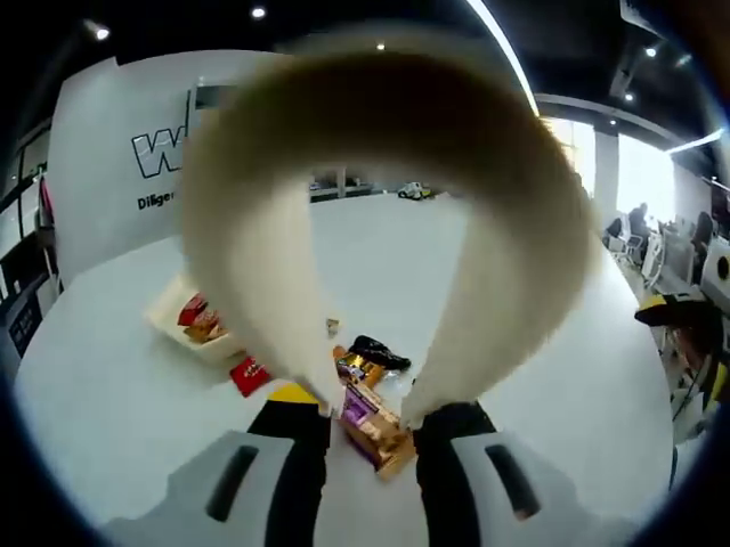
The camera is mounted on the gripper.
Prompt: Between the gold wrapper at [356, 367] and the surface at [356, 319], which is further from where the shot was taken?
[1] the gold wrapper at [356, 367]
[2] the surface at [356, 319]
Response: [2] the surface at [356, 319]

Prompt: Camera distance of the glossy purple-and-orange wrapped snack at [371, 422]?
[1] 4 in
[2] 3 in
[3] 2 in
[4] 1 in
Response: [1] 4 in

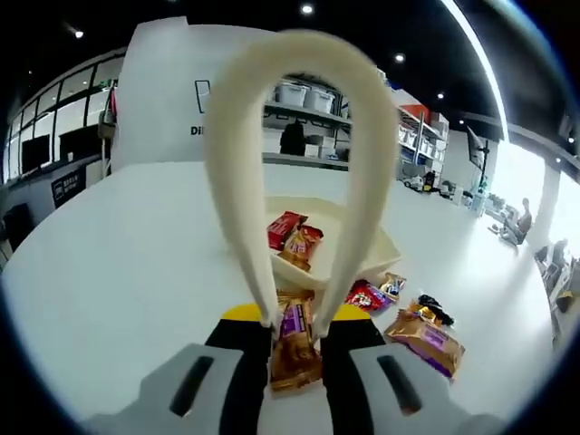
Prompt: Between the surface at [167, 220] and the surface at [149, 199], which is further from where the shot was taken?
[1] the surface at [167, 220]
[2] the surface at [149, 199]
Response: [2] the surface at [149, 199]

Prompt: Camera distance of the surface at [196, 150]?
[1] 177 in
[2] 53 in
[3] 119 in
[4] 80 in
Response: [4] 80 in

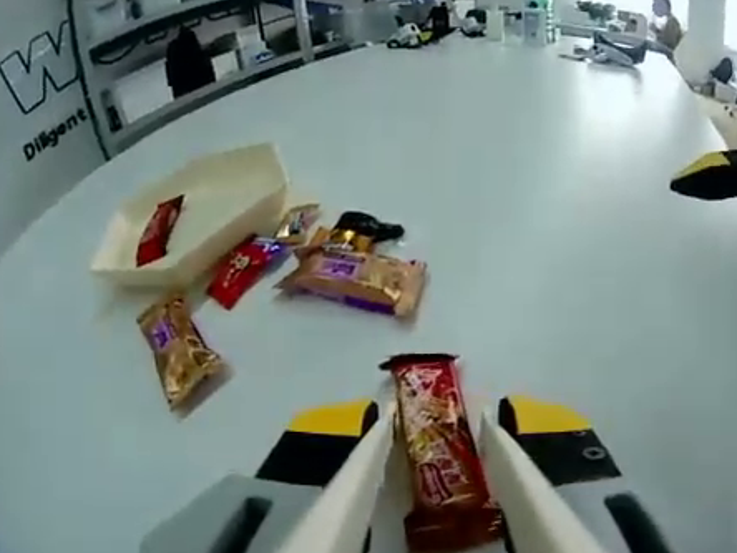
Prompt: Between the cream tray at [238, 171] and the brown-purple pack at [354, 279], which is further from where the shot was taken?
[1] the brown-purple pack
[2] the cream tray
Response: [2] the cream tray

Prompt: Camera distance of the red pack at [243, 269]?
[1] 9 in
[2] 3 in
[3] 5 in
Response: [1] 9 in

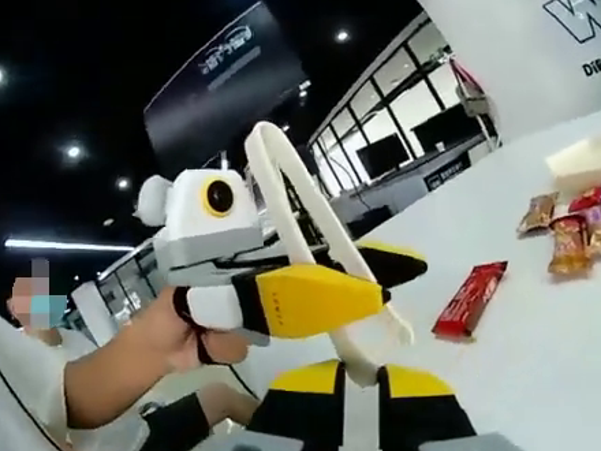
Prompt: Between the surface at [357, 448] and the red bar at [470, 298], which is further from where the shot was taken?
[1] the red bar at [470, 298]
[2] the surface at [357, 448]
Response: [1] the red bar at [470, 298]

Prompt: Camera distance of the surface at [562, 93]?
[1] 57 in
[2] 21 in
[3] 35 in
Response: [1] 57 in

